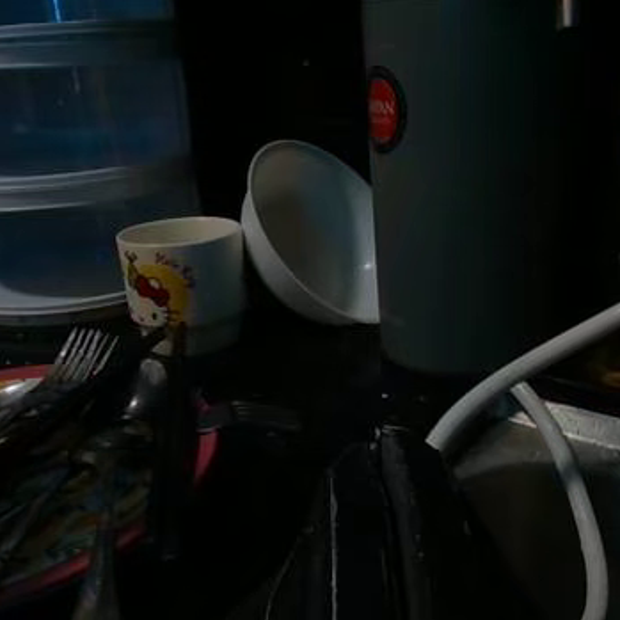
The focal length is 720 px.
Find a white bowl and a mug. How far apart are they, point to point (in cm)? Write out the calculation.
White bowl: at (308, 205), depth ≈ 54.0 cm
Mug: at (180, 265), depth ≈ 45.8 cm
Offset in the image plane ≈ 9.6 cm
Depth offset = 54.0 - 45.8 = 8.2 cm
Straight-line distance = √(offset in the image plane² + depth offset²) = √(9.6² + 8.2²) = 12.6 cm
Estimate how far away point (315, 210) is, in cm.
54.6
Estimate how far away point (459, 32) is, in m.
0.36
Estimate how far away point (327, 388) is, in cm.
44.2
